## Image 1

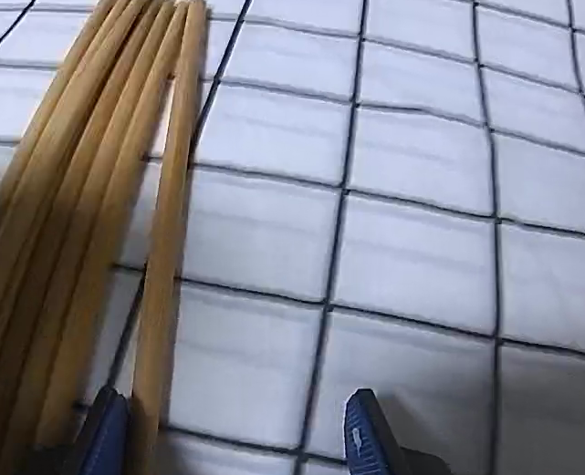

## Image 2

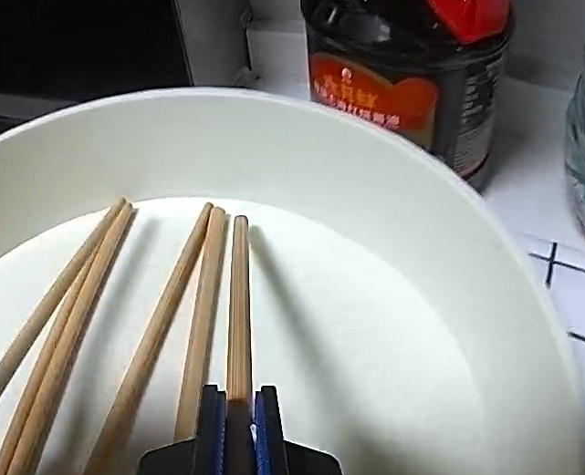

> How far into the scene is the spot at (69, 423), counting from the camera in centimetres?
approximately 19.6 cm
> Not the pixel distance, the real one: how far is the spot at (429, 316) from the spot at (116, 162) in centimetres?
approximately 15.5 cm
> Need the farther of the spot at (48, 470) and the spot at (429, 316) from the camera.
the spot at (429, 316)
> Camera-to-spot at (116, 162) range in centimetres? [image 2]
approximately 25.1 cm
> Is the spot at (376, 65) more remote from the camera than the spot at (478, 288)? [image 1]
yes
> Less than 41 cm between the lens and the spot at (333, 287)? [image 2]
yes
